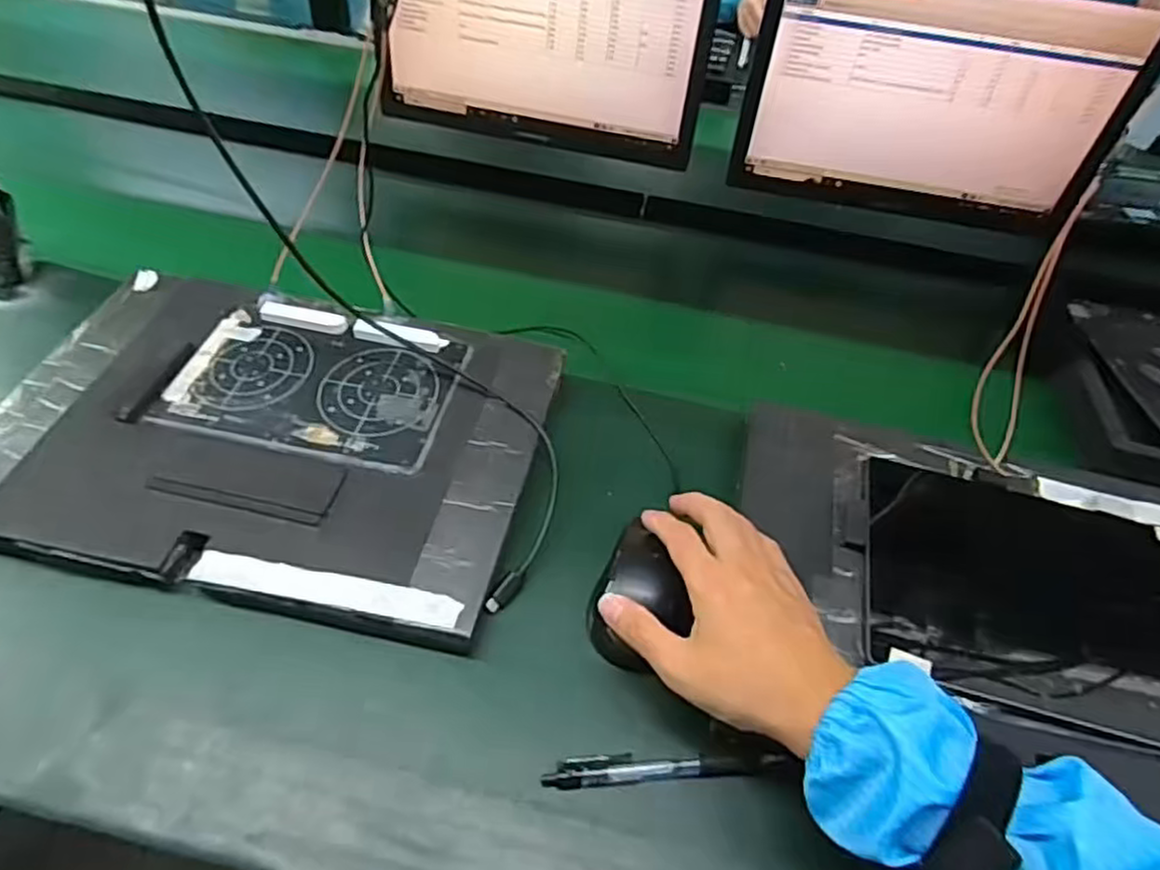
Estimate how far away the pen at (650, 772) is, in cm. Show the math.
Edge pixels: (540, 778), (787, 758)
Physical size parallel to the image plane ~ 14.5 cm
Apparent size = sqrt((787 - 540)**2 + (778 - 758)**2) = 248 px
Focal length ~ 720 px
Depth = focal length * physical size / apparent size = 720 * 14.5 / 248 = 42.1 cm
